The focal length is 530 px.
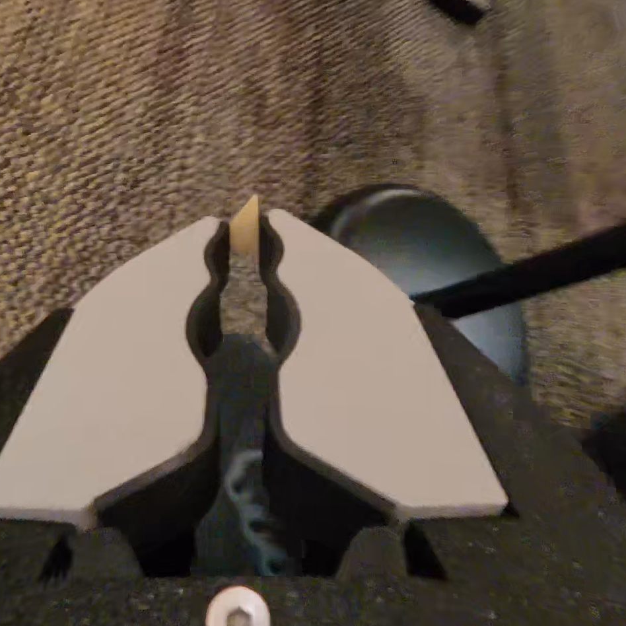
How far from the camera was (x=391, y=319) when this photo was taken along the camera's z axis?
3.75 inches

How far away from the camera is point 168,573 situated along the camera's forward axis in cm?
26.8

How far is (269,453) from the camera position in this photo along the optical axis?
75 millimetres

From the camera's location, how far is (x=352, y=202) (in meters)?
0.452

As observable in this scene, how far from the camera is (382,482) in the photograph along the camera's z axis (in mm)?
70

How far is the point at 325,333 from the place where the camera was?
9.1cm
